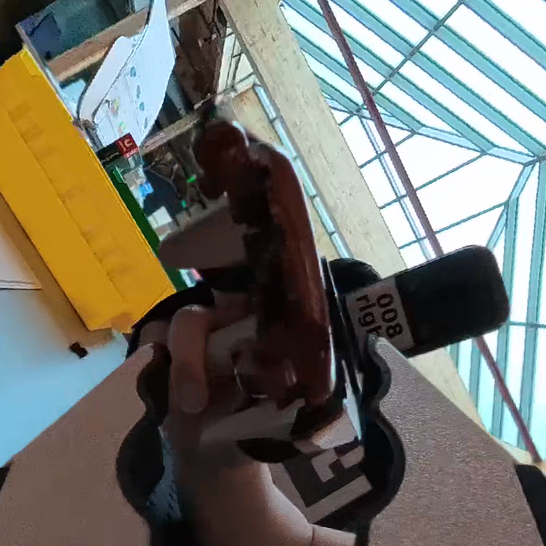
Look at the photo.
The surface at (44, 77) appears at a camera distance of 626 mm.
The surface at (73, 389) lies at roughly 432 mm from the camera.
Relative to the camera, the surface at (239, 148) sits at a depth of 158 mm.
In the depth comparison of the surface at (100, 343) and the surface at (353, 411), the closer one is the surface at (353, 411).
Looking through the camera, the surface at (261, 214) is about 162 mm away.
